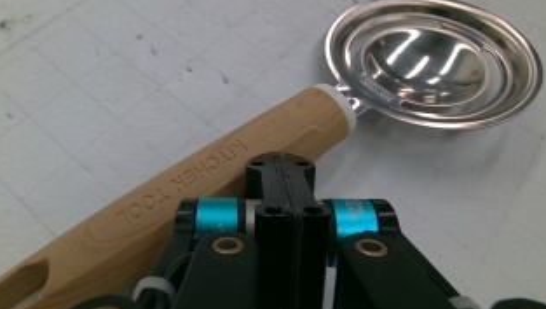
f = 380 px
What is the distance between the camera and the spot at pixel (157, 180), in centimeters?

10 centimeters.

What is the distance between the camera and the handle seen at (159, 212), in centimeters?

9 centimeters.

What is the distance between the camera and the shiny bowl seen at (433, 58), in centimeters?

16 centimeters.

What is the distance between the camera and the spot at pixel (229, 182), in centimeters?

10 centimeters.

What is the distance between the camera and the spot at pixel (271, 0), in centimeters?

17 centimeters.

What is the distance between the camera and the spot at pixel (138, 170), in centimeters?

12 centimeters.

